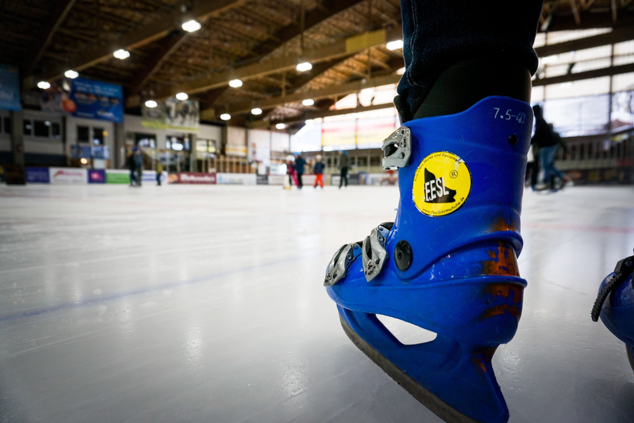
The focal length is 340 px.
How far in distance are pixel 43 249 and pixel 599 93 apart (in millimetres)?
21331

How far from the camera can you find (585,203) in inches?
161

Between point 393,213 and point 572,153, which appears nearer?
point 393,213

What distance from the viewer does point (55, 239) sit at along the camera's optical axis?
146 cm

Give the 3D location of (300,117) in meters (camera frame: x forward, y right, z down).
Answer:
(21.41, -1.03, -5.97)

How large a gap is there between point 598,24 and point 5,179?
19497 millimetres

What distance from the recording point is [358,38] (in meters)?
9.17

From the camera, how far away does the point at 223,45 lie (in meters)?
12.1

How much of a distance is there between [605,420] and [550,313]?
0.35 metres

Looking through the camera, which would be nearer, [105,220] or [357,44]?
[105,220]

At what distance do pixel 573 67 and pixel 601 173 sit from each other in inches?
216

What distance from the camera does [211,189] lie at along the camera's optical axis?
9102 millimetres

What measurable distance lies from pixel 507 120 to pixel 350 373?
386 millimetres

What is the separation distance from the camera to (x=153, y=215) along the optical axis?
8.08ft

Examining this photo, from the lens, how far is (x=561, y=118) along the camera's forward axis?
55.6ft

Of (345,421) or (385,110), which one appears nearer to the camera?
(345,421)

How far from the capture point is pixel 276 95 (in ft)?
57.7

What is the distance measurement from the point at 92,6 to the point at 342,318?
40.1 ft

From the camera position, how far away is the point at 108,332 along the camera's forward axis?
578 mm

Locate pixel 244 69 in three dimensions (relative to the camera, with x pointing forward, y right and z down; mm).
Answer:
(11578, -2506, -4915)

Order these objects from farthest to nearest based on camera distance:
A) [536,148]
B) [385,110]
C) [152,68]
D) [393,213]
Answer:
[385,110] > [152,68] > [536,148] > [393,213]

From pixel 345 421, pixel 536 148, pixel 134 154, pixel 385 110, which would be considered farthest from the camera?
pixel 385 110

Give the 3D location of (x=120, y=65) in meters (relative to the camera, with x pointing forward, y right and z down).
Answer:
(12.88, -7.54, -5.61)
